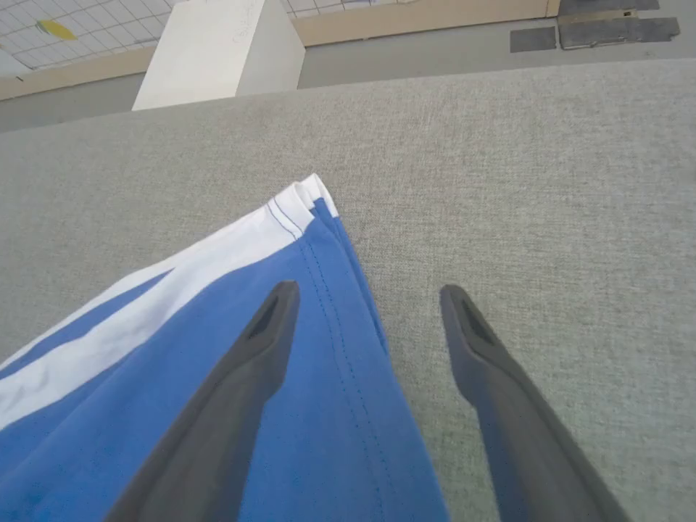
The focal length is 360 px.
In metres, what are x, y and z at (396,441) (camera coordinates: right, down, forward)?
(0.016, 0.059, 0.117)

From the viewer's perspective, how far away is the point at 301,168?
196mm

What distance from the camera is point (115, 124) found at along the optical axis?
0.887ft

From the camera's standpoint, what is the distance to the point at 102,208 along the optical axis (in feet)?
0.766

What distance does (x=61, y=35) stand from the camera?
0.814 m

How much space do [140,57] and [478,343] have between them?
1068 mm

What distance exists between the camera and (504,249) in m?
0.146

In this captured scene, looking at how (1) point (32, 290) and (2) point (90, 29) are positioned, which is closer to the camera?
(1) point (32, 290)

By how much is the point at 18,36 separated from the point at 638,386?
128.6 cm

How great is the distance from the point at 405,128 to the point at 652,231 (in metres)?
0.118

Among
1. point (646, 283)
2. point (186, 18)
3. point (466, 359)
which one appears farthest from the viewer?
point (186, 18)

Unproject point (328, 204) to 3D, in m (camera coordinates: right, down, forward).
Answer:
(-0.009, -0.027, 0.175)

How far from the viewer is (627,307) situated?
126mm

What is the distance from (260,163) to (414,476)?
17.1 cm

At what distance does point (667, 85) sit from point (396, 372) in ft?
0.580

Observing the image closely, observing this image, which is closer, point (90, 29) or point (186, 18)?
point (186, 18)

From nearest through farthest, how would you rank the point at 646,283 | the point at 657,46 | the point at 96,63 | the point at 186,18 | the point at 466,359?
1. the point at 466,359
2. the point at 646,283
3. the point at 657,46
4. the point at 186,18
5. the point at 96,63

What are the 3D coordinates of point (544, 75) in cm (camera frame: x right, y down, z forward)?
(9.8, -9.3, 17.5)

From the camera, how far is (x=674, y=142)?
14.2 cm

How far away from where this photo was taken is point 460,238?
15.4 cm

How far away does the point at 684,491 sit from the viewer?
4.11 inches

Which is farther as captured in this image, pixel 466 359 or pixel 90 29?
pixel 90 29

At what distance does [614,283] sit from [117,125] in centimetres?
32.5
